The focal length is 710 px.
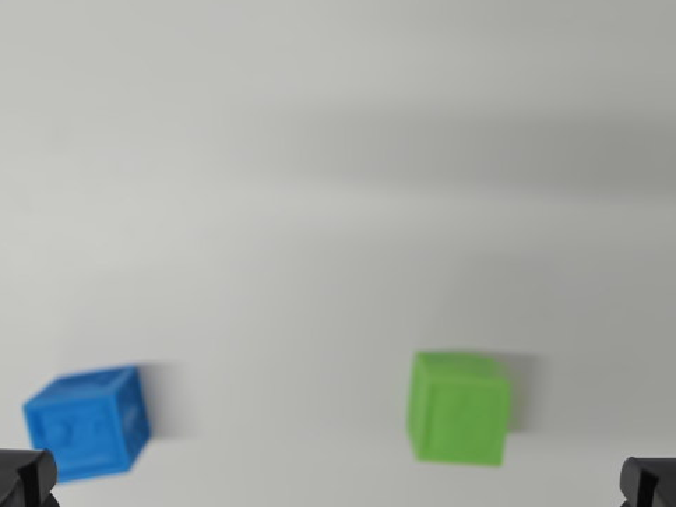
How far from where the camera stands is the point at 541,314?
47.0 centimetres

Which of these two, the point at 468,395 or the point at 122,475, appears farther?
the point at 122,475

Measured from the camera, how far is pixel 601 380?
1.561 ft

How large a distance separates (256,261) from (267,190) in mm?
47

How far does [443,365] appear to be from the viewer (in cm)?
44.1

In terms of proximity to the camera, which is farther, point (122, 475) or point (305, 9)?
point (122, 475)

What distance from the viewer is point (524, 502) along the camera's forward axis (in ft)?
1.594

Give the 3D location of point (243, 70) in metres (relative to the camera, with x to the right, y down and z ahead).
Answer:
(-0.058, -0.113, 0.445)

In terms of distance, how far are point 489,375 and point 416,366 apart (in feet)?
0.169

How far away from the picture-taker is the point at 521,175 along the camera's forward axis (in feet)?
1.497

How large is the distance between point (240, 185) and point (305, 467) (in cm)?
19.6

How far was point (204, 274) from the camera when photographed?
464 millimetres

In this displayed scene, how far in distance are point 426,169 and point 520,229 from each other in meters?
0.073

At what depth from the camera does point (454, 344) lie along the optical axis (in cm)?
47.2

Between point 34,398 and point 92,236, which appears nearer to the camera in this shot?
point 34,398

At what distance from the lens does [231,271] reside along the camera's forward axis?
0.464m

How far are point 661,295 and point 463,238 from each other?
139 mm

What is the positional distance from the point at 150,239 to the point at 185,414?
0.120m

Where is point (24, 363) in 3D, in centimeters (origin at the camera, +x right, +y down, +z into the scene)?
(-20.6, 7.3, 47.0)

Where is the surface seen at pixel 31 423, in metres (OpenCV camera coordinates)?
(-0.178, 0.099, 0.413)

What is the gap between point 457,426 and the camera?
0.426 meters
